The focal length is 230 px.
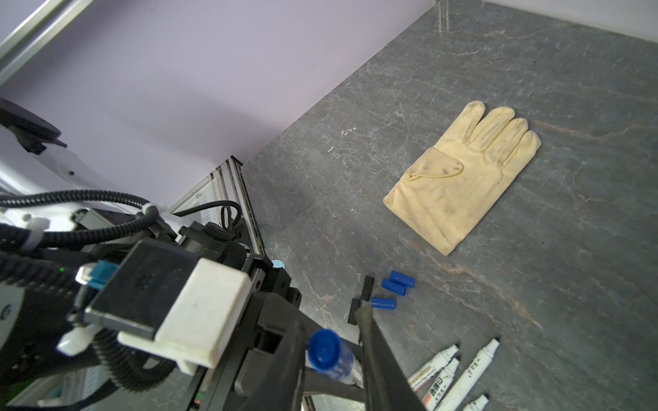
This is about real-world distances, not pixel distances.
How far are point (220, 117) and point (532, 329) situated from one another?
0.70 m

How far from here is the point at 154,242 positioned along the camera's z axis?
0.09 m

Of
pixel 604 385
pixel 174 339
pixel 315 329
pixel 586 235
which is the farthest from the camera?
pixel 586 235

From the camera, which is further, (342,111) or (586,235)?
(342,111)

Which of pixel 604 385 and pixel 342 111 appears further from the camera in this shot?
pixel 342 111

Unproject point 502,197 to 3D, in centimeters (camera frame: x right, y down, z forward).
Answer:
(24.9, 0.0, 33.9)

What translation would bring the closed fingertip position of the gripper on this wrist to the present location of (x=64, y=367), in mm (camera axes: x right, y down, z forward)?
(-149, 38, 34)

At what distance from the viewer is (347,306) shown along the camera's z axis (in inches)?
14.31

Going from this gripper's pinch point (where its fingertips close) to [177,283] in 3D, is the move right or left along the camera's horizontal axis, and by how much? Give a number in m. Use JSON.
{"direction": "left", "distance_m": 0.059}

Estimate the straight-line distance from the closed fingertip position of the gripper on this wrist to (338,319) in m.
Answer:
0.30

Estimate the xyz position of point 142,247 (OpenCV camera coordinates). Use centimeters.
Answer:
(-7.5, 1.8, 9.1)

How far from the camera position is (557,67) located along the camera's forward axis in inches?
15.36

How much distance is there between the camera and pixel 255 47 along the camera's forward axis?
0.52 meters

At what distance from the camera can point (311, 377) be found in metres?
0.13

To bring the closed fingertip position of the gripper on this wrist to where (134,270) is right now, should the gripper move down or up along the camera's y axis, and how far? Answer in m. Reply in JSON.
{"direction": "up", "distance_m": 0.025}

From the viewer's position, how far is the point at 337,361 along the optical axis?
0.08 metres

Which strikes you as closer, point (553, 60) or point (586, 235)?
point (586, 235)

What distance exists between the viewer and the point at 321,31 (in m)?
0.56

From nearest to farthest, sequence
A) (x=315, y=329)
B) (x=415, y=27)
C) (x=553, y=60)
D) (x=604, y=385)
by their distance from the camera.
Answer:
(x=315, y=329) < (x=604, y=385) < (x=553, y=60) < (x=415, y=27)

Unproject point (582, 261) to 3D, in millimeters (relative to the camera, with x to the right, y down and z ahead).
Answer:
(297, 71, 275)

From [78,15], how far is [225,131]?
29.2cm

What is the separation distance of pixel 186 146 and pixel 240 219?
0.25 m

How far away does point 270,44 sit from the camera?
1.735 feet

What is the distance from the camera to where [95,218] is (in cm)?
24.5

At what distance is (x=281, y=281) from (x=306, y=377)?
2.83 inches

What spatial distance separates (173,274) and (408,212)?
34.5 centimetres

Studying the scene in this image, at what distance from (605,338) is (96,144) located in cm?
89.2
